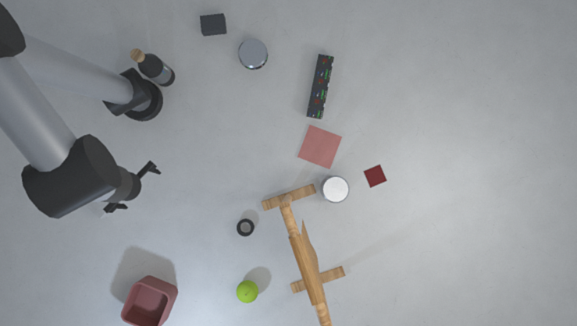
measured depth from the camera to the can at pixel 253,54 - 1.2 meters
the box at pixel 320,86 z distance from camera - 1.2 meters
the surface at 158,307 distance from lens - 1.3 meters
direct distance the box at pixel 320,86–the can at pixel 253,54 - 0.2 meters
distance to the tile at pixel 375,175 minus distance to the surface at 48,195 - 0.6 meters
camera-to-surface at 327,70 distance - 1.2 meters
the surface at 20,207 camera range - 1.3 meters
